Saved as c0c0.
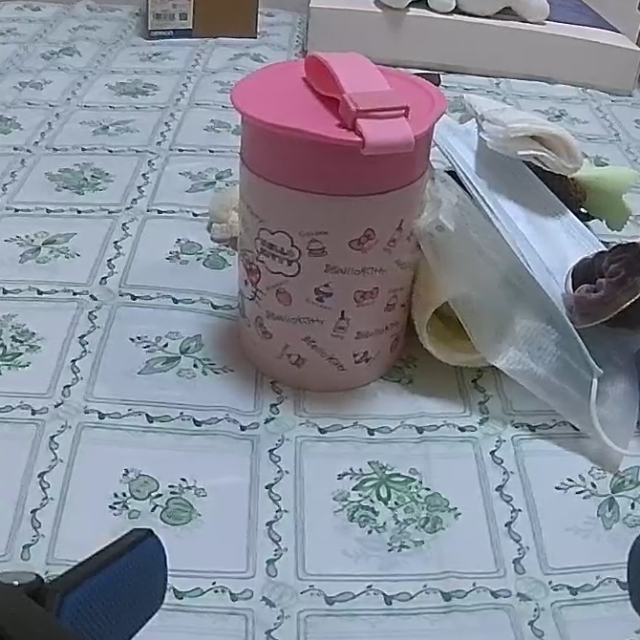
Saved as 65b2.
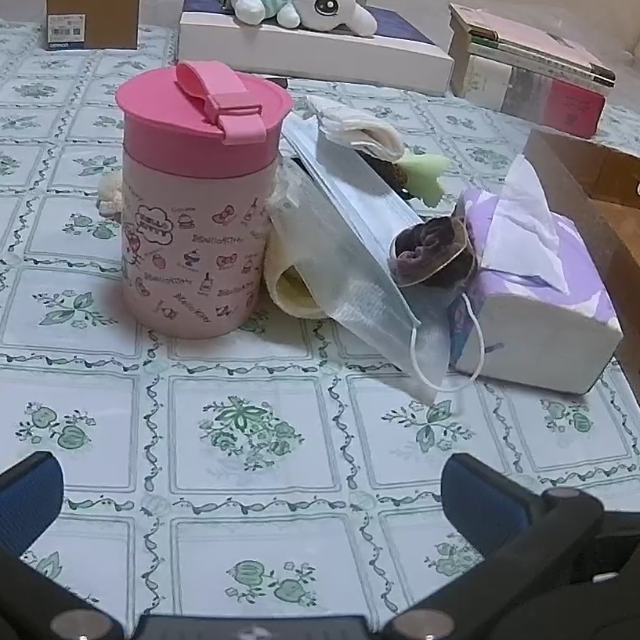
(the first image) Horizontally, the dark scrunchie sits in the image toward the right.
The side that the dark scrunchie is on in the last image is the right.
